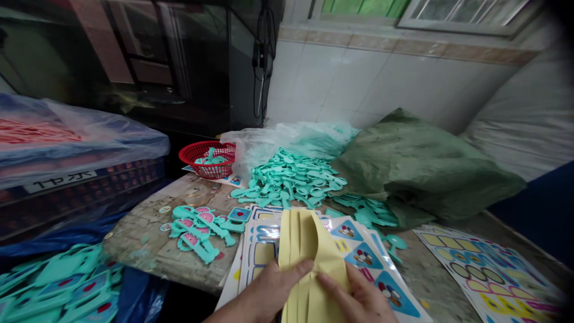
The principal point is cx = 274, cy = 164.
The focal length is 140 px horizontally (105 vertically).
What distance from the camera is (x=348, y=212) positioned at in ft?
1.464

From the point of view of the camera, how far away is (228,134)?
473mm

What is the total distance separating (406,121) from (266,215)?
41.20 inches

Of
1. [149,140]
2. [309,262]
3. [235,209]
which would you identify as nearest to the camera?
[309,262]

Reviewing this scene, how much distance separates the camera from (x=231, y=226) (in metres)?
0.337

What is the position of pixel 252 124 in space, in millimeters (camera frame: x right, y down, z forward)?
(-157, -392, 1026)

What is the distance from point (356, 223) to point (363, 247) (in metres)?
0.066

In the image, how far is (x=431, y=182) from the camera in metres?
0.389

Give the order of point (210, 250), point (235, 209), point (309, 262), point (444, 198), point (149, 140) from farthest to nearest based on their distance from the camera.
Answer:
point (149, 140), point (444, 198), point (235, 209), point (210, 250), point (309, 262)

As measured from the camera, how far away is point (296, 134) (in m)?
0.542

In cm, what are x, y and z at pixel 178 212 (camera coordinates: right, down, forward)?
(-24.0, 15.9, 35.4)

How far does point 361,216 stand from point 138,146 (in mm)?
794

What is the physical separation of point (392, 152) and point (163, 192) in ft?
2.635

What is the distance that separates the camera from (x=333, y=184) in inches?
20.10

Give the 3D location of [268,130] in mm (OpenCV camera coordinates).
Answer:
(-20, -158, 479)

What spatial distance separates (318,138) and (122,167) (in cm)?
79.5

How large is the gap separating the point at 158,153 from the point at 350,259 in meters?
0.732

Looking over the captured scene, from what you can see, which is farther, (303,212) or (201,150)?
(201,150)

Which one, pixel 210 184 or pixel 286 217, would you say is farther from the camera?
pixel 210 184

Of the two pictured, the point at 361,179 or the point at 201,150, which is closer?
the point at 361,179

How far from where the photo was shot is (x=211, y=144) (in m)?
0.539

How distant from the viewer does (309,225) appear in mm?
243

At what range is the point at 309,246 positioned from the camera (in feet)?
0.753
